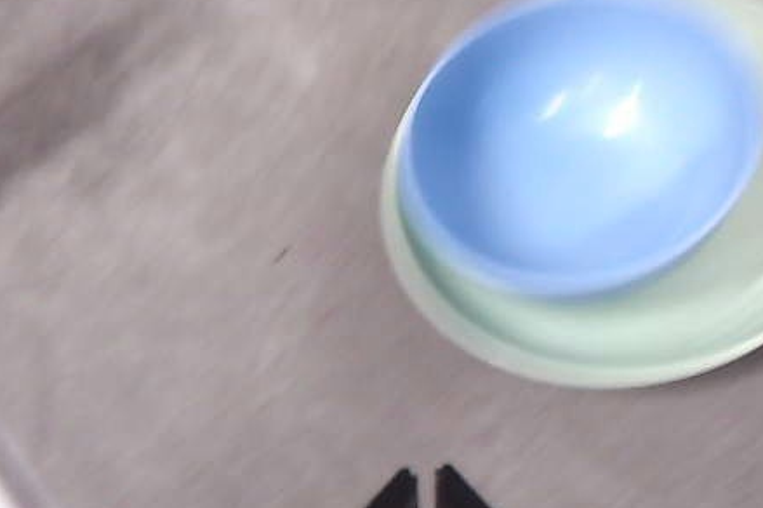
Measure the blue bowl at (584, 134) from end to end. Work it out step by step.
Actual span ≈ 13.8 cm
Opposite edges: (467, 273), (694, 5)
Span in the image = √((694 - 467)² + (273 - 5)²) = 351 px
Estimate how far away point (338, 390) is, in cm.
34.0
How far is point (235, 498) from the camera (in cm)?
33.0
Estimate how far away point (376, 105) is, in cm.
40.5
